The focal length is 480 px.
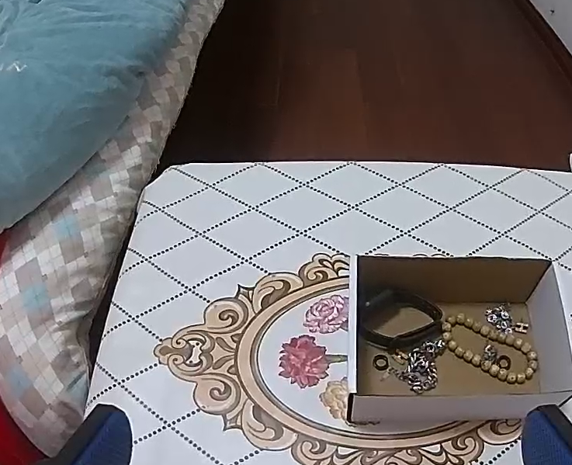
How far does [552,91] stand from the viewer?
1355 millimetres

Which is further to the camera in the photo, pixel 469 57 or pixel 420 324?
pixel 469 57

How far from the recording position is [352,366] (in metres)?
0.325

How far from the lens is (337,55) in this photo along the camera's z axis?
1508 mm

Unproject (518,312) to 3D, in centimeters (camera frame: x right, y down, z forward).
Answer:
(22.1, 7.4, 41.0)

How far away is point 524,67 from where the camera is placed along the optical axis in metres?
1.441

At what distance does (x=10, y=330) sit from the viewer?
414mm

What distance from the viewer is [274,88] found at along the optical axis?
1406 mm

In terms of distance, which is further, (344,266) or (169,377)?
(344,266)

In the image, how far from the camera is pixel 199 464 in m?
0.355

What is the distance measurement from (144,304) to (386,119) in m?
1.010

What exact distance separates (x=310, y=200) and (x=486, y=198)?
0.199 metres

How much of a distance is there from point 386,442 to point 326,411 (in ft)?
0.188

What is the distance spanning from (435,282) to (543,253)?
0.152 meters

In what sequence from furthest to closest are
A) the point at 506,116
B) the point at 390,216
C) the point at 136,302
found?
the point at 506,116, the point at 390,216, the point at 136,302

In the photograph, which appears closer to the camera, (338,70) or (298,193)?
(298,193)

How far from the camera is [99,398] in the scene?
0.397m

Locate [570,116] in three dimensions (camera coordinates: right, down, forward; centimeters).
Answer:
(88.8, -38.7, 128.2)

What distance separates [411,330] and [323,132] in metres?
0.931

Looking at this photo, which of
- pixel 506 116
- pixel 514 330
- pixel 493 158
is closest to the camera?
pixel 514 330

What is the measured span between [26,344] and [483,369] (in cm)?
43.5

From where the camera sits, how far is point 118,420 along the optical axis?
0.095 meters

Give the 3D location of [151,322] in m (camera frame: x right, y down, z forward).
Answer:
(-0.130, 0.085, 0.441)
